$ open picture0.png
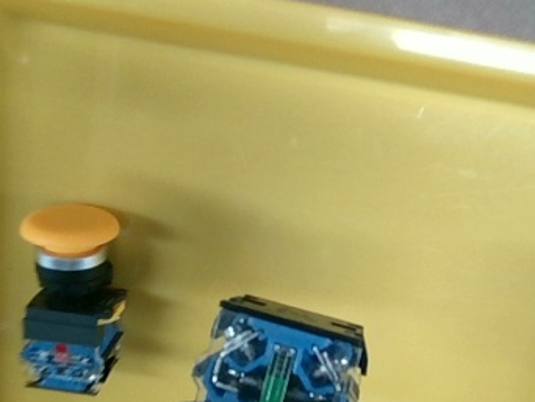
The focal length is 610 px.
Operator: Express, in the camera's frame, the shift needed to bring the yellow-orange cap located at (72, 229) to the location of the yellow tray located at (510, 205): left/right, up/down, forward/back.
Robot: Right: 0.186 meters; up: 0.010 meters; forward: 0.013 meters
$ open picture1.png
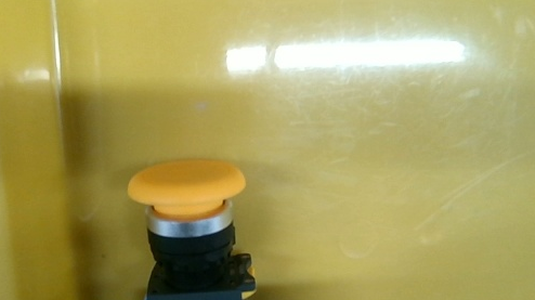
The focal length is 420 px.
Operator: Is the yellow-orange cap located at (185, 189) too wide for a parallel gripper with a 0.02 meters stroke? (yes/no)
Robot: Yes
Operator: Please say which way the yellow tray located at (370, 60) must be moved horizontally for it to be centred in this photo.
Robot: Left
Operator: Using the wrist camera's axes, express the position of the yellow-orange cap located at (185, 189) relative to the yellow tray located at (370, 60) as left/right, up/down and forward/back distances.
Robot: Left: 0.066 meters; down: 0.047 meters; back: 0.019 meters
